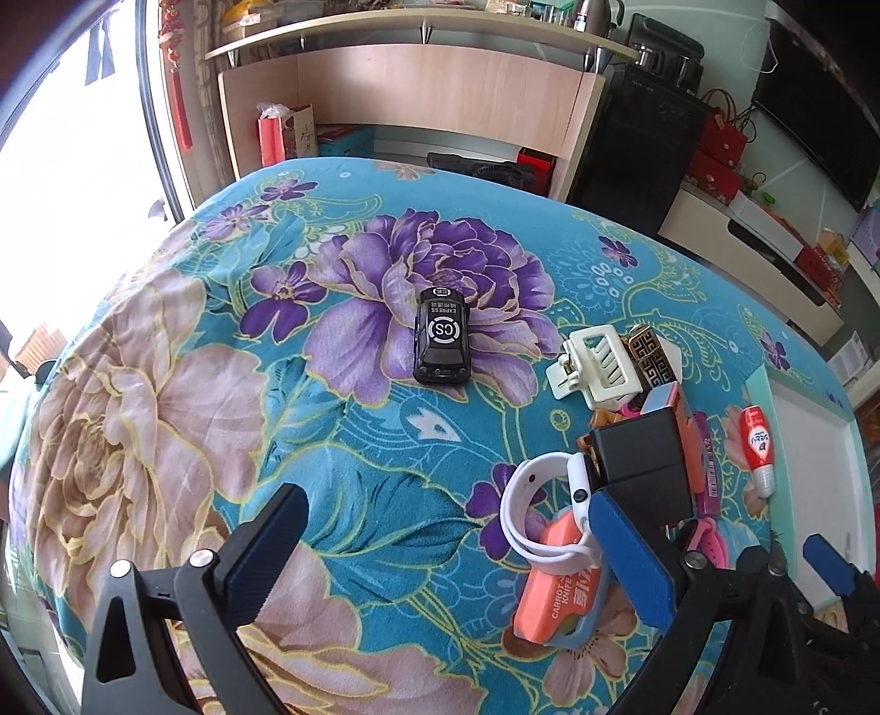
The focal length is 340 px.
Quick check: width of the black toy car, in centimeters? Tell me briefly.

3.0 centimeters or so.

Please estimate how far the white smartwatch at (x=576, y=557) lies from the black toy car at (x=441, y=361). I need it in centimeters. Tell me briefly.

Just about 11.9 centimeters.

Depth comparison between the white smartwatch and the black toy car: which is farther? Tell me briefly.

Farther: the black toy car

